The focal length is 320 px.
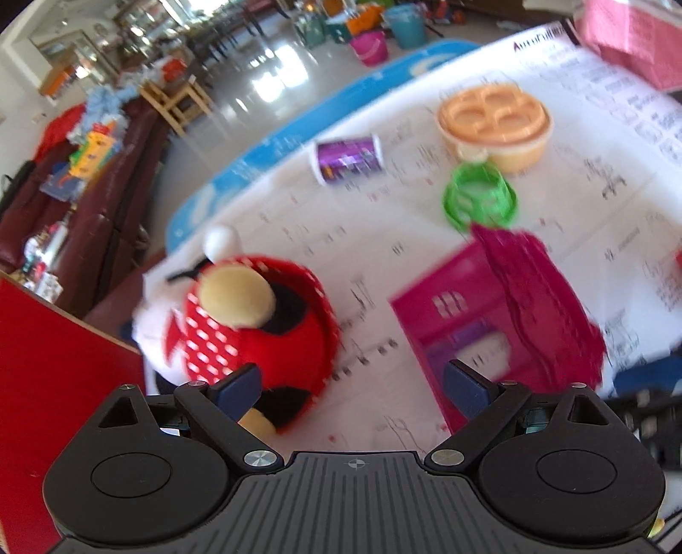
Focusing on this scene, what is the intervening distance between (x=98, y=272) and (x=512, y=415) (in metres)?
1.380

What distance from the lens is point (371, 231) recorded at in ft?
0.893

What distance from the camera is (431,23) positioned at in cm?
149.0

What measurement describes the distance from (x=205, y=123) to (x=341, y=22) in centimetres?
124.3

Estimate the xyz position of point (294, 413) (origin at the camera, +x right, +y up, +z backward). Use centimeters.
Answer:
(-3.9, -8.0, -19.2)

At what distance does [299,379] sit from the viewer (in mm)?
194

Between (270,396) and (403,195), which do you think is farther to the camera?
(403,195)

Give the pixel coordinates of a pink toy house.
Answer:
(503, 307)

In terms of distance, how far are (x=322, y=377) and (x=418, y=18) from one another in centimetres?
185.5

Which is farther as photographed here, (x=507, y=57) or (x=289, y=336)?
(x=507, y=57)

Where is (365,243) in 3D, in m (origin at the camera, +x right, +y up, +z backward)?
(0.009, 0.039, -0.269)

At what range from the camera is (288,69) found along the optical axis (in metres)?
1.957

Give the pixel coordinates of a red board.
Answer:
[56, 383]

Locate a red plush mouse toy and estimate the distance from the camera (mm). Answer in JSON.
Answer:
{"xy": [255, 323], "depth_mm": 166}

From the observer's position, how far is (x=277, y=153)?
40.3 cm

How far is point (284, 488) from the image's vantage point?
0.051 m

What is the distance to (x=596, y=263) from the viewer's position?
0.185 meters

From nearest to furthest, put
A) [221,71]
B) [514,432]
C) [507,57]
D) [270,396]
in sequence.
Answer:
[514,432]
[270,396]
[507,57]
[221,71]

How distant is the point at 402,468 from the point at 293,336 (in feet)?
0.476

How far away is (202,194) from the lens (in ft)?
1.417
